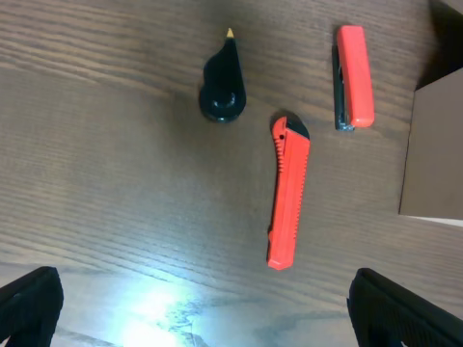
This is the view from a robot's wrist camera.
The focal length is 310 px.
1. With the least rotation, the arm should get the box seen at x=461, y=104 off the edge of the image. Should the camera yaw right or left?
Left
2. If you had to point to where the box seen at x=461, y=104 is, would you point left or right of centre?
Right
